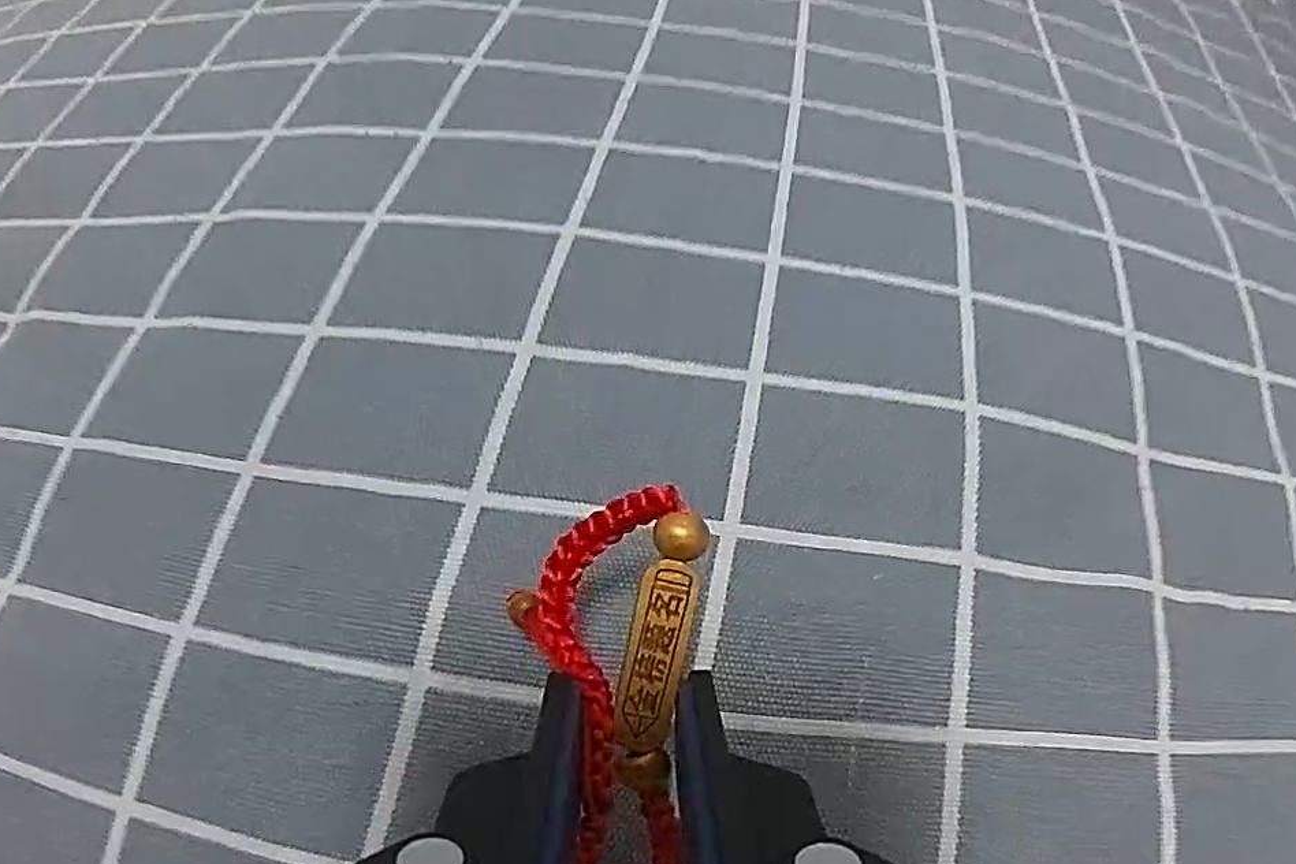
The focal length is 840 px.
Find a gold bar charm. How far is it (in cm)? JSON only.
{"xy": [665, 618], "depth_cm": 11.8}
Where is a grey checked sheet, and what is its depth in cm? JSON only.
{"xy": [360, 112], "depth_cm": 22.1}
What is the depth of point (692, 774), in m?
0.09
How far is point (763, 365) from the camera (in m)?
0.18
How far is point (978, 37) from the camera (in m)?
0.27
